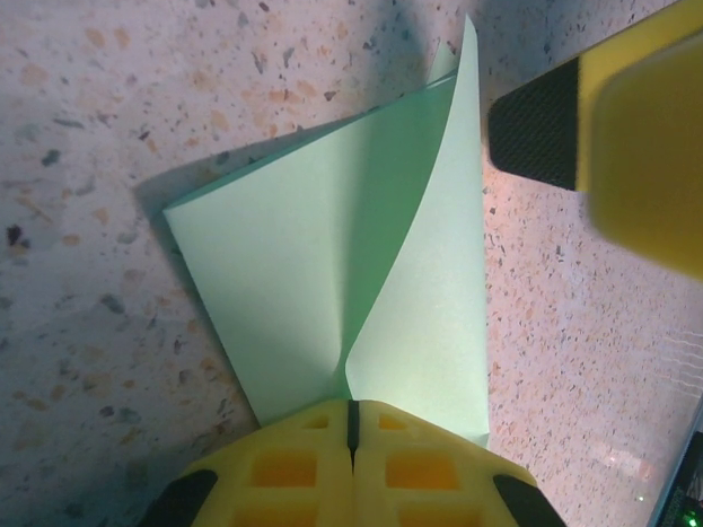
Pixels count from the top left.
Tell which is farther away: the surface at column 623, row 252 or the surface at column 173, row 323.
The surface at column 623, row 252.

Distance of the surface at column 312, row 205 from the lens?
Around 0.080 m.

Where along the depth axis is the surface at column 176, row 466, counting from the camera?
Around 0.072 m.

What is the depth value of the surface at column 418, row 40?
Around 0.095 m.

